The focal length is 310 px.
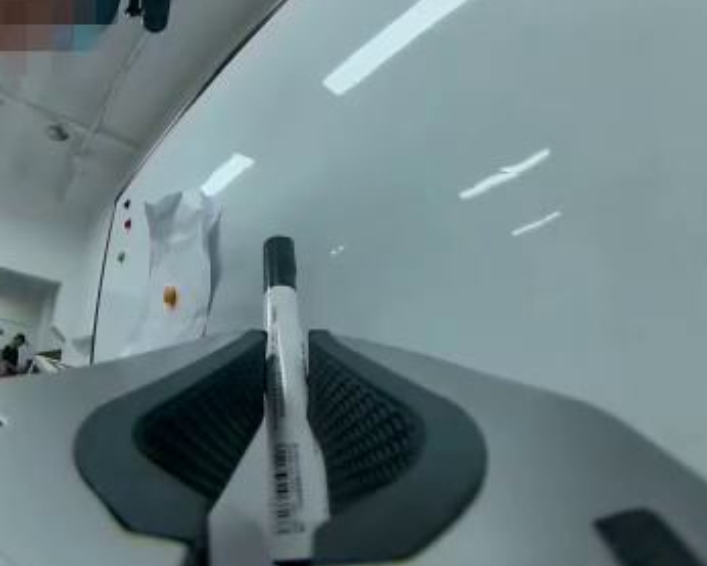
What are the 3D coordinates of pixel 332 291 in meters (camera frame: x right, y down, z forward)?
(-0.017, 0.007, 0.251)

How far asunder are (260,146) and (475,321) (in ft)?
0.965

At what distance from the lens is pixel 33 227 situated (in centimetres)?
225.2

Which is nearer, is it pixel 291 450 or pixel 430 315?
pixel 291 450

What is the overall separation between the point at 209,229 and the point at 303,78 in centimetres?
22.0

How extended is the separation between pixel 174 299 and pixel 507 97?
444 mm

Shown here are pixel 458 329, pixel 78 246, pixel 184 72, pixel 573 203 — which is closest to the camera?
pixel 573 203

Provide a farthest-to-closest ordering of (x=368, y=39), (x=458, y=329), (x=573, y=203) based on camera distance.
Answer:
(x=368, y=39)
(x=458, y=329)
(x=573, y=203)

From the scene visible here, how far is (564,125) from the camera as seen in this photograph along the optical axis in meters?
0.157

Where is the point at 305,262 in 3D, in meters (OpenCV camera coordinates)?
(-0.041, -0.017, 0.270)

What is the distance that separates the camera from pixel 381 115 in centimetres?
23.5

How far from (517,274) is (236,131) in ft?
1.252

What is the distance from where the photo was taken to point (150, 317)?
1.444 feet

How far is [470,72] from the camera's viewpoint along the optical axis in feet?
0.623

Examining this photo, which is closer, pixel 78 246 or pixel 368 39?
pixel 368 39

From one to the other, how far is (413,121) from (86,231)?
4.085 meters

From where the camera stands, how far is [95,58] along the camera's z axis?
117.3cm

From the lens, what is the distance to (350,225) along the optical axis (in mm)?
246

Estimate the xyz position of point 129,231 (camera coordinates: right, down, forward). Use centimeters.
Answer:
(-51.6, -9.2, 60.2)

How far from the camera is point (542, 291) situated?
168mm

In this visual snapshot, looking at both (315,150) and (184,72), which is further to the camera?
(184,72)

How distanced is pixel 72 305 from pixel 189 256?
3.558 m

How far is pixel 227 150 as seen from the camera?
377 mm
